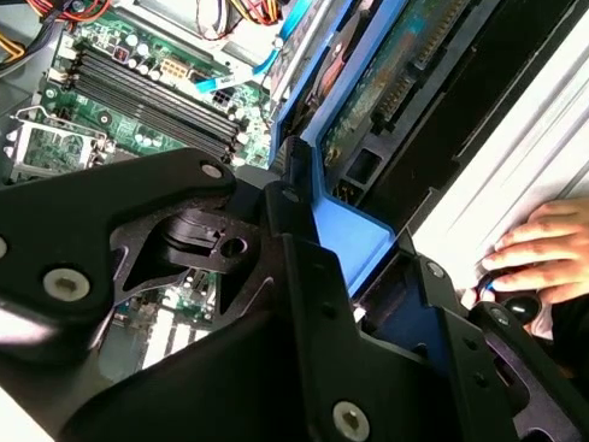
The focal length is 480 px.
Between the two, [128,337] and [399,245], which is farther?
[128,337]

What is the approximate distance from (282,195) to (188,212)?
0.02 m

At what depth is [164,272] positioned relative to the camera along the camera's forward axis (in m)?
0.11

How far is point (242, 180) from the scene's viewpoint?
0.403 ft

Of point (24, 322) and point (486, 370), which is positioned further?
point (486, 370)

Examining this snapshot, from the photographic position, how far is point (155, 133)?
0.40 meters

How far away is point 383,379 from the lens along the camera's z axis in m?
0.08

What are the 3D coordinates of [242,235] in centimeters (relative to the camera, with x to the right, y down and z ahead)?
(-1.2, 0.3, 11.2)

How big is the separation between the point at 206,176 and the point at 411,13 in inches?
2.97

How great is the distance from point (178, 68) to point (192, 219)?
288 millimetres

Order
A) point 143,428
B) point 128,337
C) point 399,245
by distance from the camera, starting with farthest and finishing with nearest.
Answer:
point 128,337
point 399,245
point 143,428

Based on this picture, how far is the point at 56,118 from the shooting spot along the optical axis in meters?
0.37

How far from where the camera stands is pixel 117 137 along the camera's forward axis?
397 mm

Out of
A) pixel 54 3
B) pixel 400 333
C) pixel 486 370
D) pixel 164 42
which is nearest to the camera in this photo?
pixel 486 370

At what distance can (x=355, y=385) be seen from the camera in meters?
0.07

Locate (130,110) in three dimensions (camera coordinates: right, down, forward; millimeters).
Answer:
(-131, -88, 381)

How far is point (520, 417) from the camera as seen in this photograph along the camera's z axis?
10.4 centimetres

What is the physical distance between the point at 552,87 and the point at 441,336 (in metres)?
0.39

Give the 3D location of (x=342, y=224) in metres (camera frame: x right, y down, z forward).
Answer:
(0.014, 0.001, 0.135)

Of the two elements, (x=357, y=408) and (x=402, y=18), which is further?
(x=402, y=18)

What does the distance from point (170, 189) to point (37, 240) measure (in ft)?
0.10

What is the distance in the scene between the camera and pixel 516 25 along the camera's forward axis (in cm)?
11.8

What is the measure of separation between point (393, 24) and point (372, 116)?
0.03m
